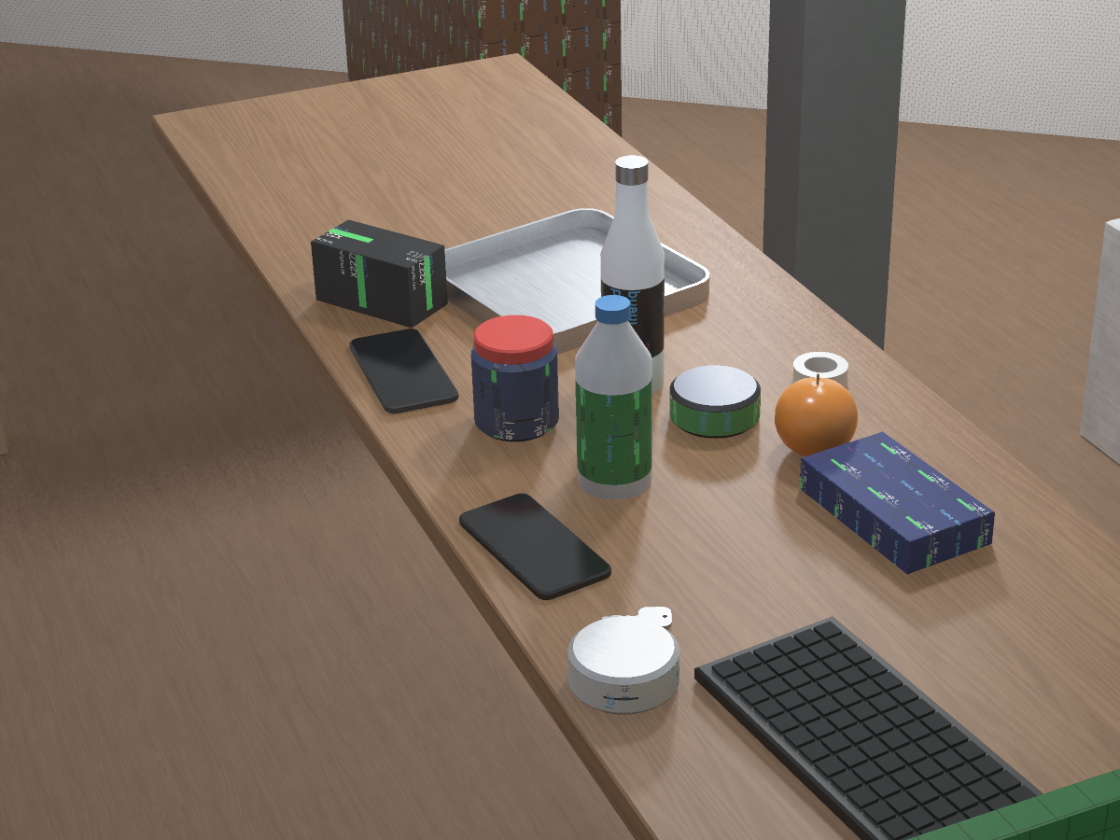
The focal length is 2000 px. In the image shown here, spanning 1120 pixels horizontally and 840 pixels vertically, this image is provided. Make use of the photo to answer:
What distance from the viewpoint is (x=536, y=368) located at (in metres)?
1.82

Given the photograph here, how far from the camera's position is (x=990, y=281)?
3.96 m

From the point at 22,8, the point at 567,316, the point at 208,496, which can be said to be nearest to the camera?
the point at 567,316

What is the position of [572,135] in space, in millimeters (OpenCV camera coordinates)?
(16, -354, 2498)

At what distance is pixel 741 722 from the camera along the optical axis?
1491mm

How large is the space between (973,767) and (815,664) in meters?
0.16

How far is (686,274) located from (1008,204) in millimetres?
2306

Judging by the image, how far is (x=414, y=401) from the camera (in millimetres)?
1911

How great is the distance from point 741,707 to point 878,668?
4.51 inches

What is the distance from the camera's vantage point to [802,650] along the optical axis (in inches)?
60.78

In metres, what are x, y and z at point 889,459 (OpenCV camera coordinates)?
(0.288, 0.035, 1.752)

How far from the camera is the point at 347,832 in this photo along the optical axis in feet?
8.59

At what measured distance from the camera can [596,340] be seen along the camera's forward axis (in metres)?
1.71

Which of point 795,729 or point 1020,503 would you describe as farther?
point 1020,503

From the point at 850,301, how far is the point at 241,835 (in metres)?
1.31

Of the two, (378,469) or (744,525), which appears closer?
(744,525)

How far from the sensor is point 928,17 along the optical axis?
455.2 cm
